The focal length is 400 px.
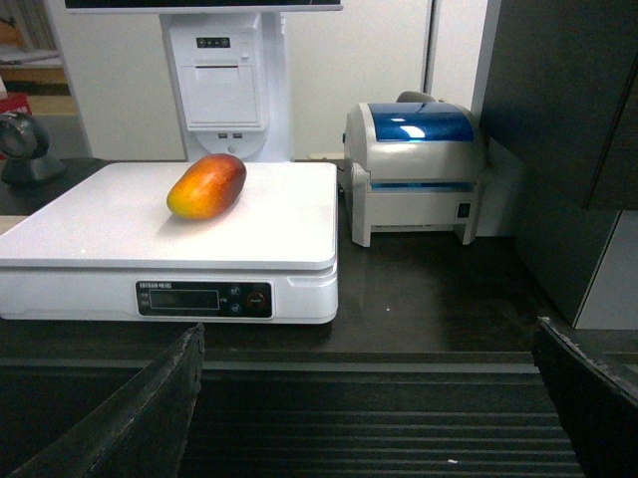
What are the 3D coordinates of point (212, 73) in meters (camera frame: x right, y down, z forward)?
(-0.166, -0.255, 0.584)

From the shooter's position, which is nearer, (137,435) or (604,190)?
(137,435)

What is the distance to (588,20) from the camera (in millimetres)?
291

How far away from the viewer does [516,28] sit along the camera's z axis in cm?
40.7

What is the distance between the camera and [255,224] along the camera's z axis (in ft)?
1.420

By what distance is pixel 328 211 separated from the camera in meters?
0.464

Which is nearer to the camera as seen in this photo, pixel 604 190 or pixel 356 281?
pixel 604 190

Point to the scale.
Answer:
(121,224)

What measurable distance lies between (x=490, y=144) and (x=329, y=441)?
41.1 centimetres

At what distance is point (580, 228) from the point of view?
1.294 feet

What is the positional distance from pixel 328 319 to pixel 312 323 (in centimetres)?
1.7

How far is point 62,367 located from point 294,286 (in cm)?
25.9

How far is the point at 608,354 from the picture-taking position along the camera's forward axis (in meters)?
0.389

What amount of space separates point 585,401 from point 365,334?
339 millimetres

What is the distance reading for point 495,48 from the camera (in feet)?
1.535

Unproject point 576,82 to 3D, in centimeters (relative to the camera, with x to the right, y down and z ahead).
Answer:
(19.2, -12.6, 30.4)

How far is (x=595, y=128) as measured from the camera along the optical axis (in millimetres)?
282

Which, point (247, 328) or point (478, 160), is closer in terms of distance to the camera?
point (247, 328)
